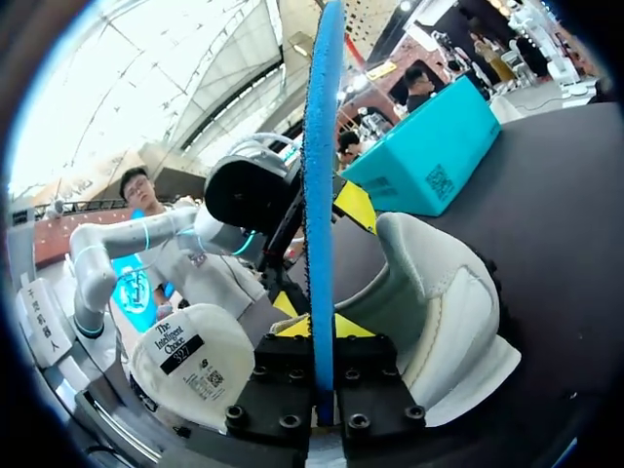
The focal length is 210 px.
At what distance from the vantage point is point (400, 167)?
0.890 ft

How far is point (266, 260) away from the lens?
0.691ft

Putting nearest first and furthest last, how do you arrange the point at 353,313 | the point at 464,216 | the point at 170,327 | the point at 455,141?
the point at 170,327, the point at 353,313, the point at 464,216, the point at 455,141

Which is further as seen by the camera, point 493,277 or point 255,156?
point 255,156

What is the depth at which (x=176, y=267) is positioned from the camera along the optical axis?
30.77 inches

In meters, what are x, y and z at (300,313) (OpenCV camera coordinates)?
(-0.021, 0.059, 0.158)

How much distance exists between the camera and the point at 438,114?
0.832ft

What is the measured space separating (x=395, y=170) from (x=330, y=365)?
11.51 inches

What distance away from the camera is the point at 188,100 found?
11.661 ft

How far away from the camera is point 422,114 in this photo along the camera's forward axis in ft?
0.828

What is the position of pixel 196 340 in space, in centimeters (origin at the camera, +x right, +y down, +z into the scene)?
(-7.9, 6.2, 9.6)

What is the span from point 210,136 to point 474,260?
7.047 metres

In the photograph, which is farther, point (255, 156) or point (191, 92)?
point (191, 92)

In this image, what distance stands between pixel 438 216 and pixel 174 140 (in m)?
6.534

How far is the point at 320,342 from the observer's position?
6.4cm

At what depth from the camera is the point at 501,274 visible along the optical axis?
13.0 cm

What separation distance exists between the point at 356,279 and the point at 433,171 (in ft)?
0.724

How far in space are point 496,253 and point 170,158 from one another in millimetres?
6597

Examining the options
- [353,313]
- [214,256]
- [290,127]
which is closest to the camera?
[353,313]

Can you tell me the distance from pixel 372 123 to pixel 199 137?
5046 mm

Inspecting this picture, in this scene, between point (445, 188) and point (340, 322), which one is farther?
point (445, 188)

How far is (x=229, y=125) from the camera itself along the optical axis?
5281mm

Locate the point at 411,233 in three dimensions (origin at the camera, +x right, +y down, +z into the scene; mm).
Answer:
(39, -3, 87)
